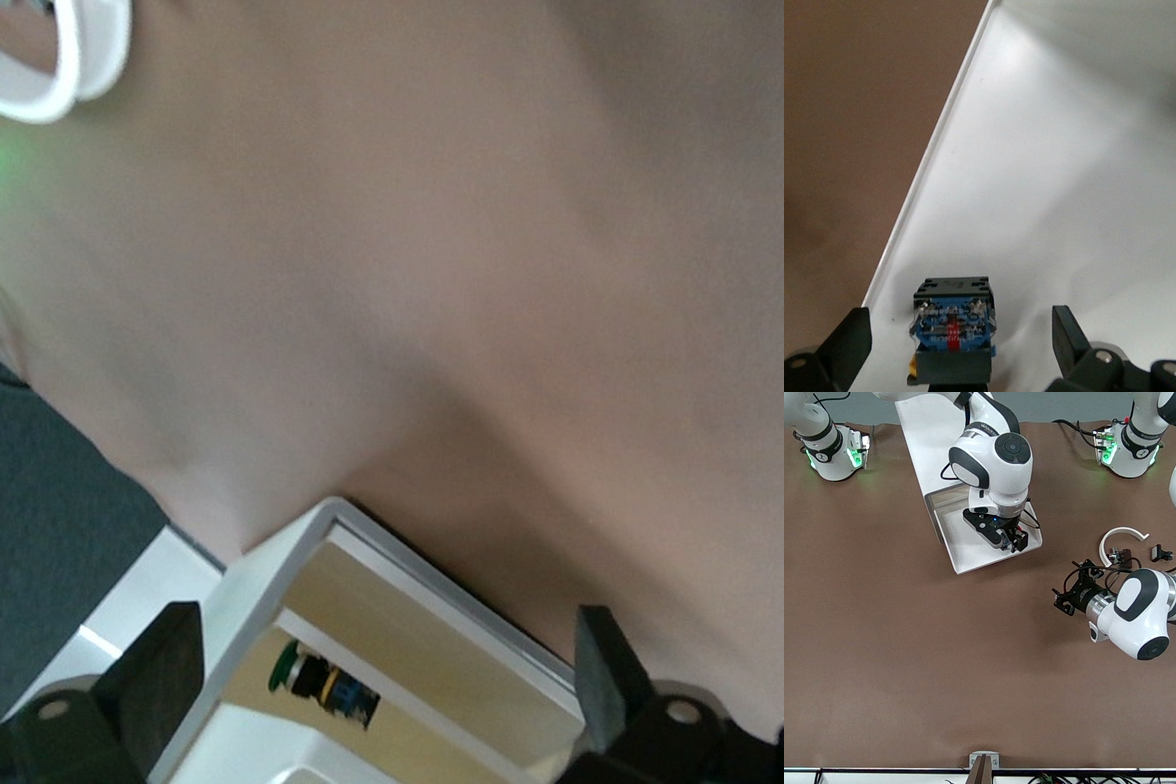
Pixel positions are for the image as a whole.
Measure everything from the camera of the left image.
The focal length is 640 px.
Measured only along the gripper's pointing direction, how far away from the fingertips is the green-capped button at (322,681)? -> 26.4 centimeters
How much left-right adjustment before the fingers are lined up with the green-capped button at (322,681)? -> Left 6.4 centimeters
